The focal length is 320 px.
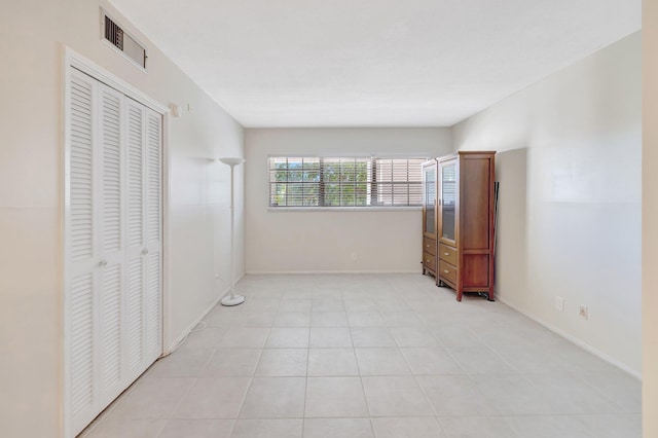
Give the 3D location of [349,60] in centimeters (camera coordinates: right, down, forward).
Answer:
(17, -136, 272)

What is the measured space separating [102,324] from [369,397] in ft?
5.49

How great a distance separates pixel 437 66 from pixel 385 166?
2.63 meters

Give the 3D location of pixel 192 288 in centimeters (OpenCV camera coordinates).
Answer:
(-136, 69, 317)

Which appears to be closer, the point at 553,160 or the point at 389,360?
the point at 389,360

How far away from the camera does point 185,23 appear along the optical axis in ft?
7.04

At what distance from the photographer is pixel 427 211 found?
5090mm

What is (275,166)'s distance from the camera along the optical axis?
5.41 m

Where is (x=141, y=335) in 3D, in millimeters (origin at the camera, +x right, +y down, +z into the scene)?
(-1353, 842, 2289)

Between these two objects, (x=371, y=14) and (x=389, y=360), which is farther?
(x=389, y=360)

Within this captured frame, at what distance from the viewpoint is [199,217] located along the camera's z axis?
3.36 metres

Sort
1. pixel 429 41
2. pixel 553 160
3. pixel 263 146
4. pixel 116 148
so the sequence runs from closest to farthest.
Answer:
pixel 116 148, pixel 429 41, pixel 553 160, pixel 263 146

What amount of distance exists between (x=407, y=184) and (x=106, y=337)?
15.3 ft

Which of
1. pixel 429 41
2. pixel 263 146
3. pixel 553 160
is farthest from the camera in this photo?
pixel 263 146

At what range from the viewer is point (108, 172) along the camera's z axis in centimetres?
191

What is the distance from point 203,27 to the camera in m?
2.20

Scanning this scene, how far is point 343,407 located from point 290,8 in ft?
8.13

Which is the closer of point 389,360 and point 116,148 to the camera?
point 116,148

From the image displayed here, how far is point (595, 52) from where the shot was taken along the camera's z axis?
258 cm

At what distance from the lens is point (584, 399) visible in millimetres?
1995

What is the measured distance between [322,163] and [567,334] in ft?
13.0

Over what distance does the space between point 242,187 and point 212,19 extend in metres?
3.24

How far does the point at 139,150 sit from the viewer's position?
7.36 ft
